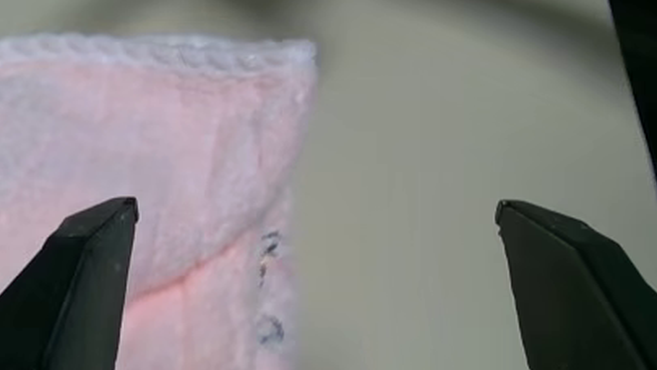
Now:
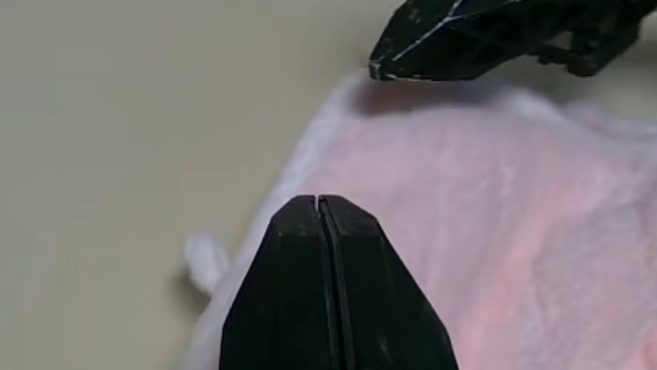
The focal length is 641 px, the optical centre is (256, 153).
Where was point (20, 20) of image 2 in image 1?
out of view
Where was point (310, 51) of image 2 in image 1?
out of view
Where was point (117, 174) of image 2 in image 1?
out of view
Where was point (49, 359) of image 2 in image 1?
out of view
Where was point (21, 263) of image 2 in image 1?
out of view
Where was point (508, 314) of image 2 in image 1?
hidden
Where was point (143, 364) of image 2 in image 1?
out of view
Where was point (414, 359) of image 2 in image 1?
on the gripper
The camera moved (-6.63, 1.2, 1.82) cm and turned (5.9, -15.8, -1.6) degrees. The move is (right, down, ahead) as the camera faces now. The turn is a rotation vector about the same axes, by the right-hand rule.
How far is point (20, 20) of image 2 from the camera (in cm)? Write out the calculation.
In image 1: out of view, so can't triangulate
Depth by eye ≈ 34.5 cm
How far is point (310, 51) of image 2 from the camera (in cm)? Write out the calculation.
In image 1: out of view, so can't triangulate
Depth by eye ≈ 31.6 cm
